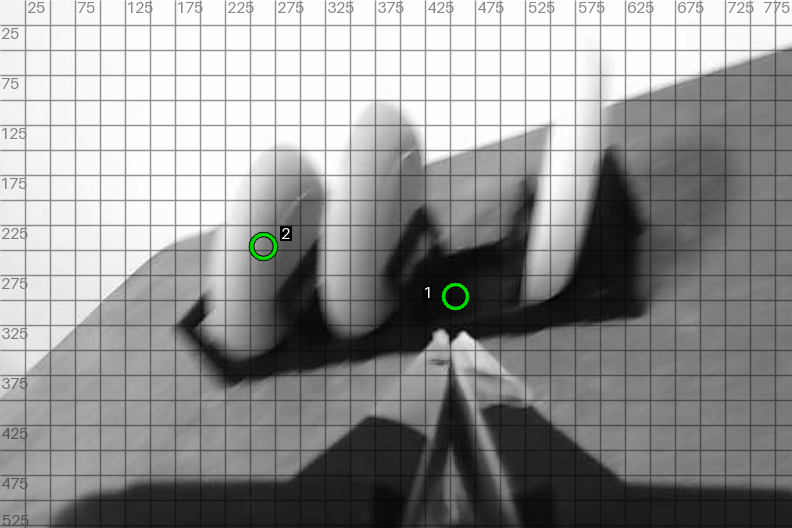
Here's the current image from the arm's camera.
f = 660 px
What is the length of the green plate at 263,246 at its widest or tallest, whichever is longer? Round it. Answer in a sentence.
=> The estimated length of the green plate at 263,246 is 0.19 m.
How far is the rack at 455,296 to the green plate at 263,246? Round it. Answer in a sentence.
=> Measured point to point, the rack at 455,296 and the green plate at 263,246 are 0.17 m apart.
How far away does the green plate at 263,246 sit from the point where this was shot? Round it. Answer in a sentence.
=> The z-distance from the camera to the green plate at 263,246 is 0.52 m.
